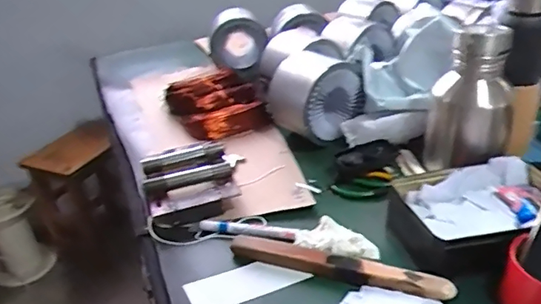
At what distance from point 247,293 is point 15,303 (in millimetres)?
1434

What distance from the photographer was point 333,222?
695 millimetres

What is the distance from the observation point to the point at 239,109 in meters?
1.06

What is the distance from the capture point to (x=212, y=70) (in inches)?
45.84

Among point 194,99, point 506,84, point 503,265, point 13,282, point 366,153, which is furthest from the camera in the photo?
point 13,282

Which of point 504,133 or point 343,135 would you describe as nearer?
point 504,133

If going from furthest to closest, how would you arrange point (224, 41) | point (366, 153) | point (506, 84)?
point (224, 41) → point (366, 153) → point (506, 84)

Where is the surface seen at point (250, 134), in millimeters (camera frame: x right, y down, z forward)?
(-41, -36, 1017)

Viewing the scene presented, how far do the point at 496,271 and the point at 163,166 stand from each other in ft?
1.71

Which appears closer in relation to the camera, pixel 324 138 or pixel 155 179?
pixel 155 179

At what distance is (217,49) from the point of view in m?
1.26

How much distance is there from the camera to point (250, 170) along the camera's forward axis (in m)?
0.88

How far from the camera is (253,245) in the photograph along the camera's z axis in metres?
0.67

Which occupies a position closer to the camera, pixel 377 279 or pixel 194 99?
pixel 377 279

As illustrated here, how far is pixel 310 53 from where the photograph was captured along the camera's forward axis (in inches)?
39.09

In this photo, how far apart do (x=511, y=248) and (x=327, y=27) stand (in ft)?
2.30

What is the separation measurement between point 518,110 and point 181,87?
687 mm

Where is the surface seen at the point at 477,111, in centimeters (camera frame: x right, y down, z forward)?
(31.1, -6.1, 73.9)

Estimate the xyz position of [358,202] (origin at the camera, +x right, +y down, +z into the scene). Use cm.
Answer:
(13.7, 7.9, 76.8)

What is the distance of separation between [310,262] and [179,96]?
1.868ft

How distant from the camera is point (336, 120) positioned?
36.61 inches

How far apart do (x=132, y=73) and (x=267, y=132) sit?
0.67m

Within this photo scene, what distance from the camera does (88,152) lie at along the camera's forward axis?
175.2cm
